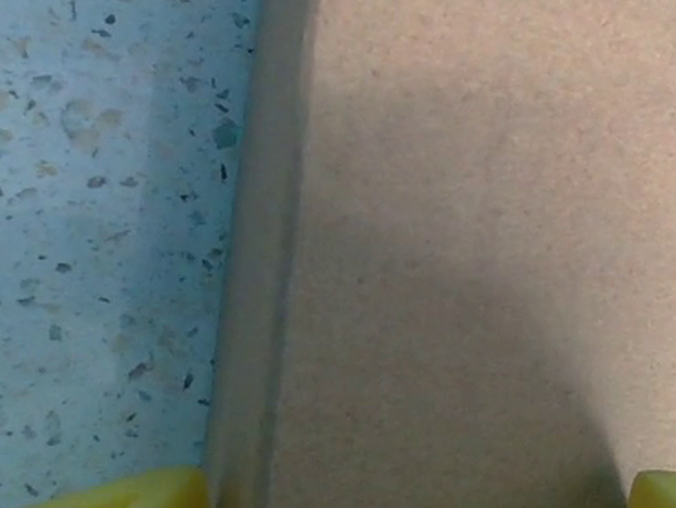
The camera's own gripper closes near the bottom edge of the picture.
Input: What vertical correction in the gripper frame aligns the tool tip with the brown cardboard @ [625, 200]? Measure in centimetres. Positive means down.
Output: -3.3
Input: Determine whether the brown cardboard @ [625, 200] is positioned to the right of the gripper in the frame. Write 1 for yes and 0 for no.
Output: 1
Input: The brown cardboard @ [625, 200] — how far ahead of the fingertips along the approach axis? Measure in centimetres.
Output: 2.5
